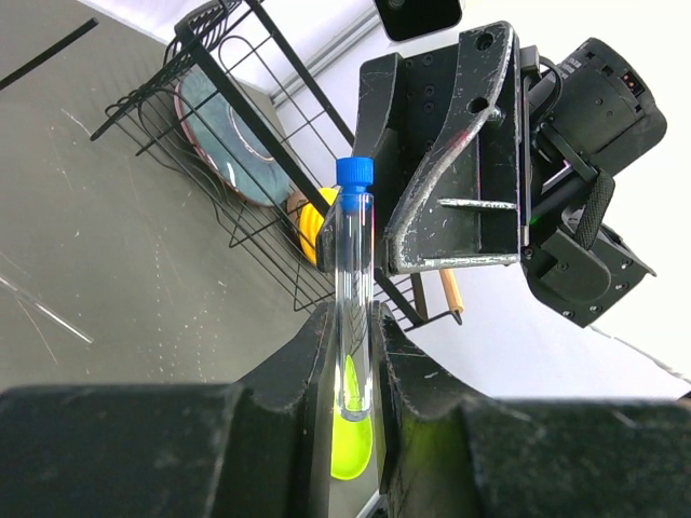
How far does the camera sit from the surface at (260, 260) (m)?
approximately 0.578 metres
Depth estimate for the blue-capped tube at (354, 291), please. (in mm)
approximately 137 millimetres
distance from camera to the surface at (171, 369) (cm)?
approximately 38.7 centimetres
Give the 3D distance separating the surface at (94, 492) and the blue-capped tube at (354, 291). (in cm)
approximately 10.9 centimetres
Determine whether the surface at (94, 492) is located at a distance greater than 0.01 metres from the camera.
yes
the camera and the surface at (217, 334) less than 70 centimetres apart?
yes
